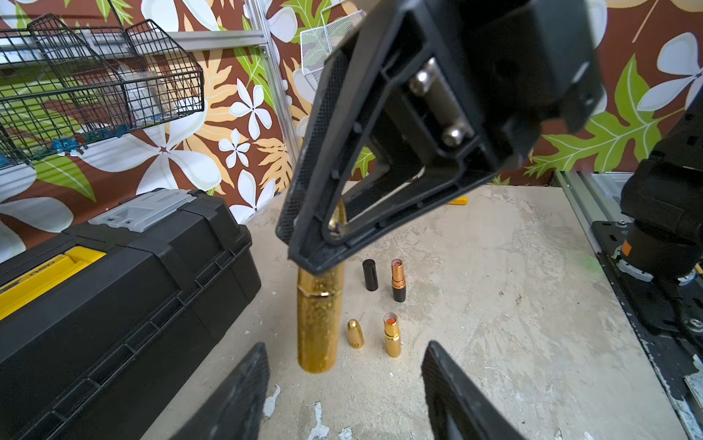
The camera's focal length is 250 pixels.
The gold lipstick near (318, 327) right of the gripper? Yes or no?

No.

